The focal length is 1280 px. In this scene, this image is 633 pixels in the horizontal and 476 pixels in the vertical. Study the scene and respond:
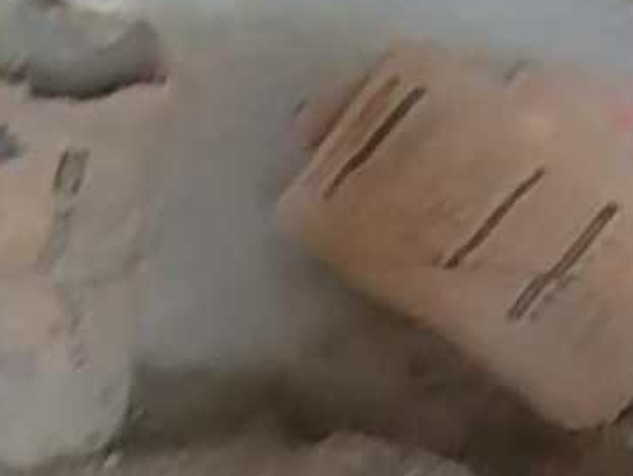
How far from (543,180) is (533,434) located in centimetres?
34.7

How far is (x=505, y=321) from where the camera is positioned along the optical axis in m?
1.72

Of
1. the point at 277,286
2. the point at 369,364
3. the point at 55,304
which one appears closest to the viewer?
the point at 55,304

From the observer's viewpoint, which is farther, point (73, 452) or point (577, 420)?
point (577, 420)

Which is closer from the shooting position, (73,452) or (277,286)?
(73,452)

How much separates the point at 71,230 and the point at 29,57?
0.641 ft

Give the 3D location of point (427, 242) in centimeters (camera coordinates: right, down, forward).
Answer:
(15.2, 0.6, 175.5)

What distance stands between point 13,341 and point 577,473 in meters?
0.73

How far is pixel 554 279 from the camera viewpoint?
65.78 inches

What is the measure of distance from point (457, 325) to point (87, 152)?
602mm

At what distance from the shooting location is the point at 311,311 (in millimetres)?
1870

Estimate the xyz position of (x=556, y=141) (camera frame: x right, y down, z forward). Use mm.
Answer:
(327, -131, 1748)

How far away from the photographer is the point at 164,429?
1.79 meters

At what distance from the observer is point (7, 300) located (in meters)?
1.44

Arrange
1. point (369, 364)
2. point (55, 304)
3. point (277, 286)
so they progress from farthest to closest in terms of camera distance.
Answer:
1. point (277, 286)
2. point (369, 364)
3. point (55, 304)

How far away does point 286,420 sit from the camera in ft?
5.82

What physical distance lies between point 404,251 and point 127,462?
19.69 inches

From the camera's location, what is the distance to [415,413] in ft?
5.39

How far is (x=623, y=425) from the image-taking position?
5.449ft

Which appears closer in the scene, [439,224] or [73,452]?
[73,452]

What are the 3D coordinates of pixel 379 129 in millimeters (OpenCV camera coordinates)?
(87, -148, 1757)

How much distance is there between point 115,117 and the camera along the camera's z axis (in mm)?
1374

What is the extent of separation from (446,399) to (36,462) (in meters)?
0.52
